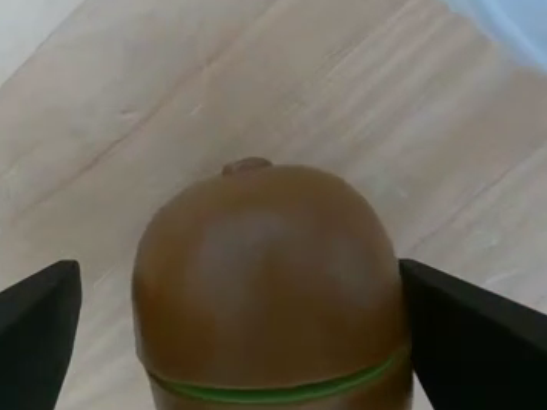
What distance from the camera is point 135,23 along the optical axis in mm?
103

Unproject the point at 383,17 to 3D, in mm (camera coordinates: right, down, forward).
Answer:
(23, -41, 112)

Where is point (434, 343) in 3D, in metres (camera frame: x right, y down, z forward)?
(0.028, 0.025, 0.096)

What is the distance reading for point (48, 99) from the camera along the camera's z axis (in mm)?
104

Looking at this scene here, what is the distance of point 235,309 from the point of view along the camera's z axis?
0.270ft

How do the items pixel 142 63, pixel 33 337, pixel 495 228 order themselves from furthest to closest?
1. pixel 495 228
2. pixel 142 63
3. pixel 33 337

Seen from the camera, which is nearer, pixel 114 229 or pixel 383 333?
pixel 383 333

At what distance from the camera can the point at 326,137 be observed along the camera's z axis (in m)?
0.117

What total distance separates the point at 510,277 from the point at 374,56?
0.215 ft

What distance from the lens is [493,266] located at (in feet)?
0.433

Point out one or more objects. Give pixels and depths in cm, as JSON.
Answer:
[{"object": "toy kiwi", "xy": [271, 309], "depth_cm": 8.3}]

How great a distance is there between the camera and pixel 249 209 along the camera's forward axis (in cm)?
8.7

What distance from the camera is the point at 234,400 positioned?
0.082m

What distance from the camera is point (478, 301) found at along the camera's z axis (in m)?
0.089

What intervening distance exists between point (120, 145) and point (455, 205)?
8.0 centimetres

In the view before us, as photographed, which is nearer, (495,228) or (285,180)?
(285,180)
